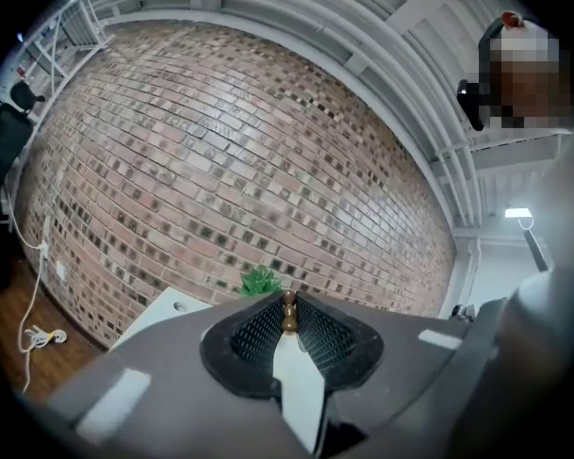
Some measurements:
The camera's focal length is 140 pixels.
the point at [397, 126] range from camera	92.0 cm
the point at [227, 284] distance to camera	56.0 cm
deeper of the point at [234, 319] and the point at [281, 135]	the point at [281, 135]
